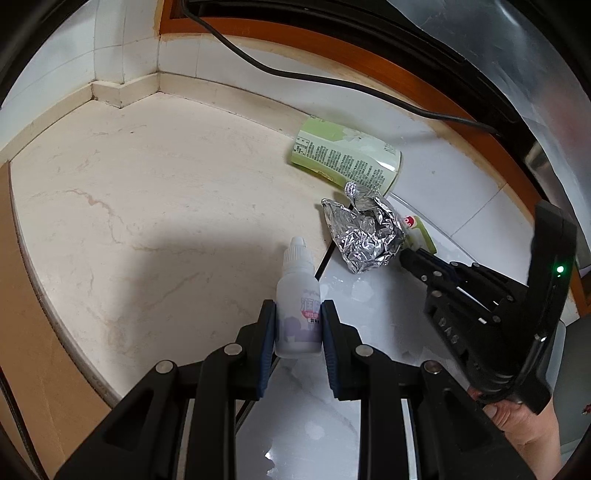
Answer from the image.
Query: How far is the little dropper bottle located at [297, 309] from the surface at [254, 309]? Measure in millimeters.
Result: 42 millimeters
Query: How far is the surface at [211, 335] from the surface at [380, 194]? Measure in millimeters.
Result: 178 millimeters
Query: How far is the surface at [418, 340] from the surface at [144, 276]? Measure in millimeters.
Result: 226 millimeters
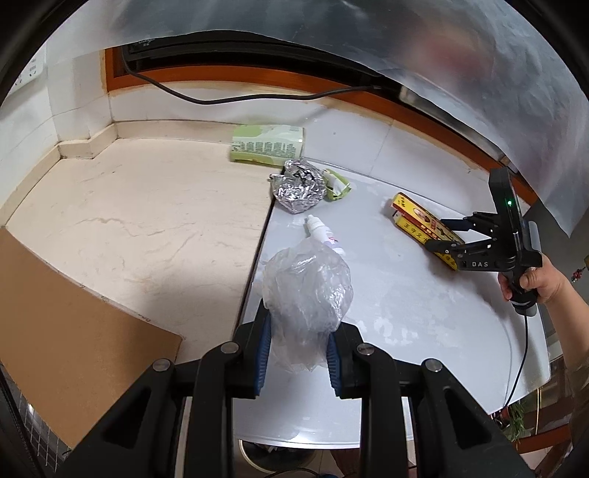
Query: How far is the surface at [364, 316] from the surface at [334, 117]? Measure in millimeters.
Result: 286 millimeters
Query: How far is the surface at [397, 287] from the surface at [380, 106]? Measure in millimeters.
Result: 261 millimeters
Query: How far is the surface at [167, 156] from the surface at [443, 349]? Measure in millimeters.
Result: 482 millimeters
